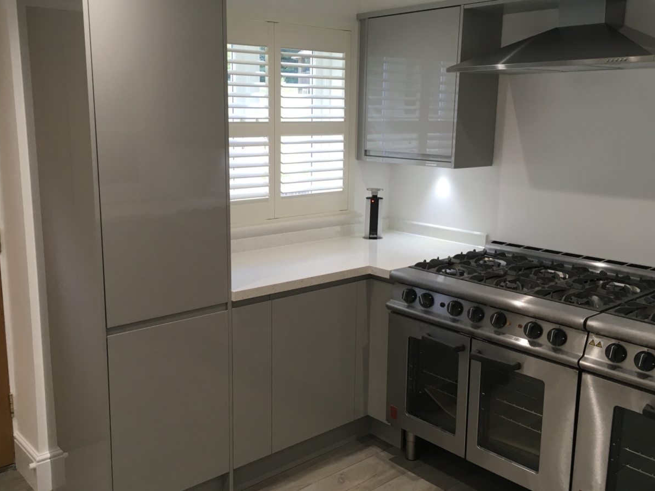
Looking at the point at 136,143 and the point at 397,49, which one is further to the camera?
the point at 397,49

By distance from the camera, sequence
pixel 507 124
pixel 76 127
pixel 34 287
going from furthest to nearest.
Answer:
pixel 507 124
pixel 34 287
pixel 76 127

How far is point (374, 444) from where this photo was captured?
341cm

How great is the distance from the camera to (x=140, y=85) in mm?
2248

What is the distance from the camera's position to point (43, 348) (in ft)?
9.28

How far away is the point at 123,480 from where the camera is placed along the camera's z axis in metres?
2.46

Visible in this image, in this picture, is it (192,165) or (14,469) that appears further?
(14,469)

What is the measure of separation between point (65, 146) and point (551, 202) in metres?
2.33

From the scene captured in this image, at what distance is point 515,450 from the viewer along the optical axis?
2.70 metres

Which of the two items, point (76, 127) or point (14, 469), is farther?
point (14, 469)

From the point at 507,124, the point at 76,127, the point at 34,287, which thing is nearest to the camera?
the point at 76,127

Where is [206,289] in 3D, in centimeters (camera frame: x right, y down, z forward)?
(-50, 18, 257)

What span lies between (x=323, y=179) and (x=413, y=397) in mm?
1353

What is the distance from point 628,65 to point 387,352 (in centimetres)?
166

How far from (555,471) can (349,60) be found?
241 cm

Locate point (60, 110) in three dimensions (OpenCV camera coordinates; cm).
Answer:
(-101, -51, 234)

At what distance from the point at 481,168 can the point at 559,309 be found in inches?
49.2

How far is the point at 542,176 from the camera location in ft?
10.7

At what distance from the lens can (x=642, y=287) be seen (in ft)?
8.90

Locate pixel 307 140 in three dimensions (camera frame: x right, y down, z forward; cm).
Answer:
(-11, -60, 355)

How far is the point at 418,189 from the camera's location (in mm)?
3855

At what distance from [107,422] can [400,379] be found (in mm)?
1410

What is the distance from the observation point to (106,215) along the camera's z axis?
7.33 ft
